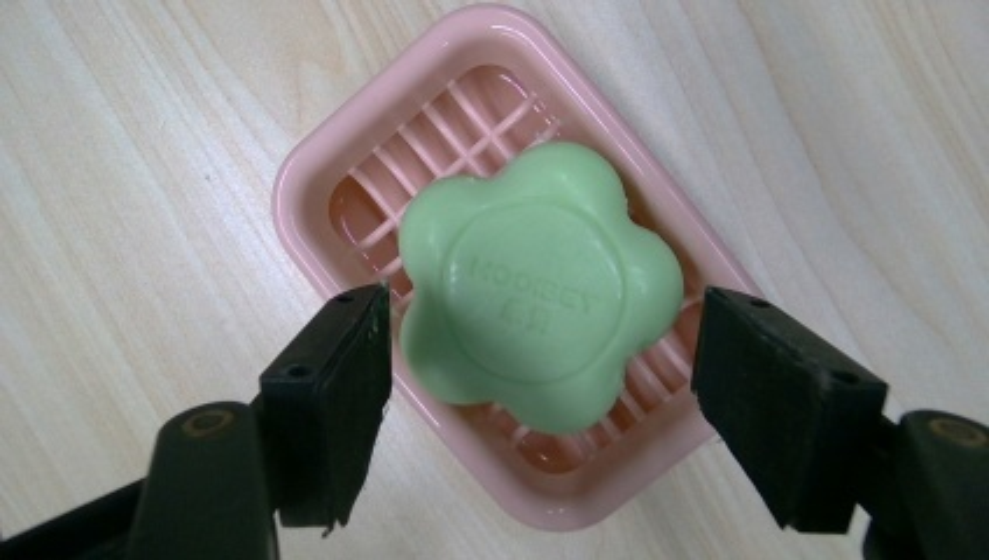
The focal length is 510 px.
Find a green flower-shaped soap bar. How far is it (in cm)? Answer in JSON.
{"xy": [546, 283], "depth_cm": 10.7}
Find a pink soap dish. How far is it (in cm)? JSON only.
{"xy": [481, 92], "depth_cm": 14.7}
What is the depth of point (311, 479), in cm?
6.8
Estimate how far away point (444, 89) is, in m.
0.145
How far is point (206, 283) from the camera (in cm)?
16.3
